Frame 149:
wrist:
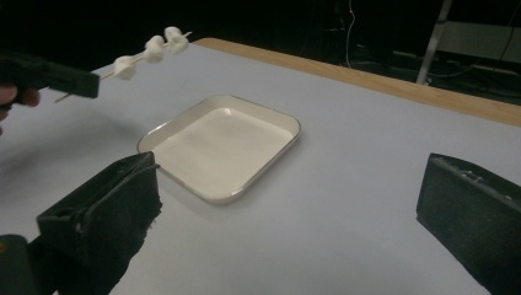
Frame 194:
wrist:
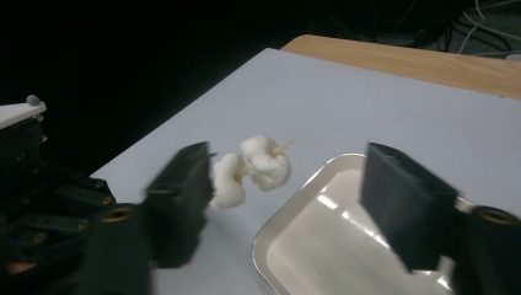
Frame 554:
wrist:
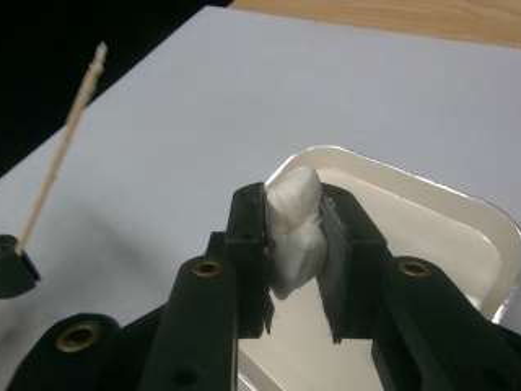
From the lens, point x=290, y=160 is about 25 centimeters away.
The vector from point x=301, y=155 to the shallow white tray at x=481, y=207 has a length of 12 centimeters.
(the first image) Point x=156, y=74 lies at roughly 50 centimeters from the camera.
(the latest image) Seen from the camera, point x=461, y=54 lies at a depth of 29 centimeters.
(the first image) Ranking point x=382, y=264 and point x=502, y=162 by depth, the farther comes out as point x=502, y=162.
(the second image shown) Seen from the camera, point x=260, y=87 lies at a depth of 46 centimeters.
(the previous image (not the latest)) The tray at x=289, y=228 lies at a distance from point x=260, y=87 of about 27 centimeters.
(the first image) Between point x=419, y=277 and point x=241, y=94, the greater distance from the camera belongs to point x=241, y=94.
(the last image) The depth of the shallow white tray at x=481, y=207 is 19 centimeters.
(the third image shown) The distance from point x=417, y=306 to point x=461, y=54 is 29 centimeters.
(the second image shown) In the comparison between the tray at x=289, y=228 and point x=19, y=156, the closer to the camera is point x=19, y=156.
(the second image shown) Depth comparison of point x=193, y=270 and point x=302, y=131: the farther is point x=302, y=131.
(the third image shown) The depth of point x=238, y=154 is 30 centimeters.
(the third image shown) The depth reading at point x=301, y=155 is 26 centimeters.
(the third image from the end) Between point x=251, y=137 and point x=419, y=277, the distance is 21 centimeters.
